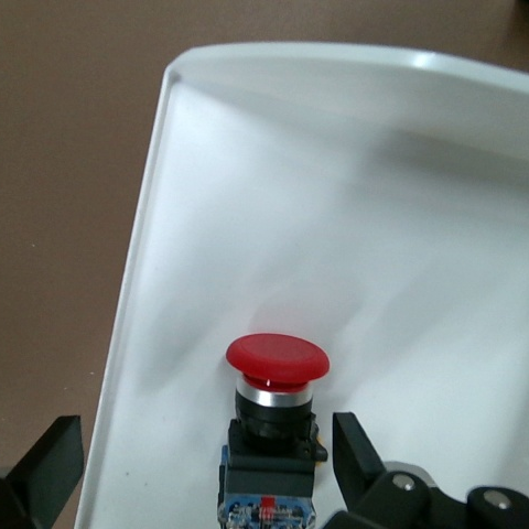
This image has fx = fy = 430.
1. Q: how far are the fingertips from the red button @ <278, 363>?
3.9 cm
